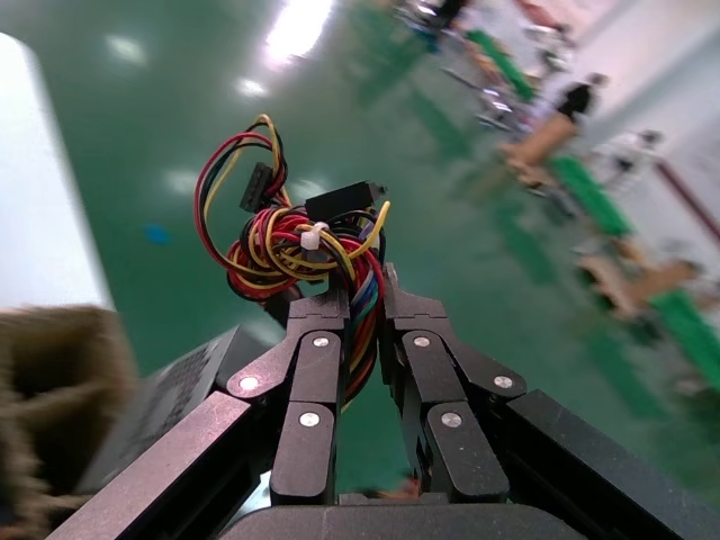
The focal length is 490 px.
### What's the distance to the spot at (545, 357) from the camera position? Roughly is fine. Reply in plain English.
The distance between the lens and the spot at (545, 357) is 3.5 m.

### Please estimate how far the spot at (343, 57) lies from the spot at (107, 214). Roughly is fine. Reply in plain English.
The direct distance between the spot at (343, 57) and the spot at (107, 214) works out to 3.0 m.

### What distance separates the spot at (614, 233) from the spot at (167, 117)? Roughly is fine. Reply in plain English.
The distance of the spot at (614, 233) from the spot at (167, 117) is about 5.6 m.

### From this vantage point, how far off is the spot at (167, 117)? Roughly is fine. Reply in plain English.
By my estimate, the spot at (167, 117) is 2.2 m from the camera.

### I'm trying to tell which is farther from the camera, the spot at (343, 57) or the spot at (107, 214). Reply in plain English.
Checking the spot at (343, 57) against the spot at (107, 214), the farther from the camera turns out to be the spot at (343, 57).

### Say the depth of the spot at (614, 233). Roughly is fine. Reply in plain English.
Along the camera's viewing axis, the spot at (614, 233) is 6.1 m out.

